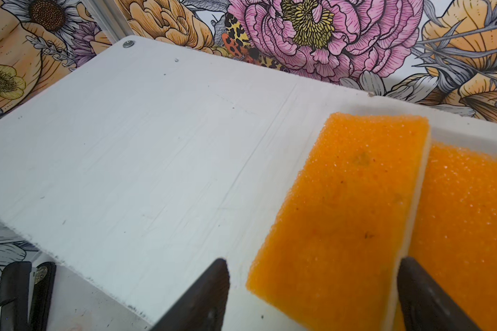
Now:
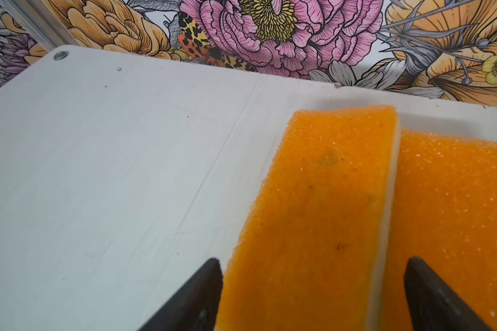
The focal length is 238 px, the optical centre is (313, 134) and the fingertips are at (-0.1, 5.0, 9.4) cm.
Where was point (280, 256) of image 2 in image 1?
[312, 237]
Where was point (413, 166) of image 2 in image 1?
[440, 176]
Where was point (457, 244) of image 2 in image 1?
[478, 253]
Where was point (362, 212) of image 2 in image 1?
[390, 208]
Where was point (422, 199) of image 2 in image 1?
[446, 207]
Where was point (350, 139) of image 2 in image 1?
[383, 143]
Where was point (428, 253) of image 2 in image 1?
[448, 256]
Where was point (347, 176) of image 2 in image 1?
[377, 176]
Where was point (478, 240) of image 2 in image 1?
out of view
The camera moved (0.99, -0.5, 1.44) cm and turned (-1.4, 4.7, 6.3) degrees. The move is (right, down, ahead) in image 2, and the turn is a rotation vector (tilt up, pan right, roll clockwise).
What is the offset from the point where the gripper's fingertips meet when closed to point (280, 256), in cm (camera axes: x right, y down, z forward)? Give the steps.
In image 1: (312, 237)
Lens distortion: small
With the camera's turn undone = (312, 237) rotated by (1.4, -4.7, -6.3) degrees = (303, 231)
Shift in y = 231 - 256 = -25 px
Pixels from centre = 231 - 134 = 97 px
Depth = (focal length * move down - pixels from centre * move ahead) / shift = (238 * (-0.5) - 97 * 1.44) / (-25) = (-119 - 139.68) / (-25) = -258.68 / (-25) = 10.3 cm
Right of the camera ~ -1.4 cm
Down from the camera ~ 5.0 cm
From the fingertips = (right, down, depth) - fingertips = (-1.4, 5.0, 10.3) - (-0.1, 5.0, 9.4) = (-1.3, 0.0, 0.9) cm
Between the fingers? maybe
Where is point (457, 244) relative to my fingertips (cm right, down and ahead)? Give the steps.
In image 1: (478, 253)
Lens distortion: small
With the camera's turn undone = (478, 253) rotated by (1.4, -4.7, -6.3) degrees = (460, 223)
Shift in y = 223 - 244 = -21 px
Pixels from centre = 223 - 134 = 89 px
Depth = (focal length * move down - pixels from centre * move ahead) / shift = (238 * (-0.5) - 89 * 1.44) / (-21) = (-119 - 128.16) / (-21) = -247.16 / (-21) = 11.8 cm
Right of the camera ~ 7.2 cm
Down from the camera ~ 5.1 cm
From the fingertips = (right, down, depth) - fingertips = (7.2, 5.1, 11.8) - (-0.1, 5.0, 9.4) = (7.3, 0.1, 2.4) cm
Between the fingers? no
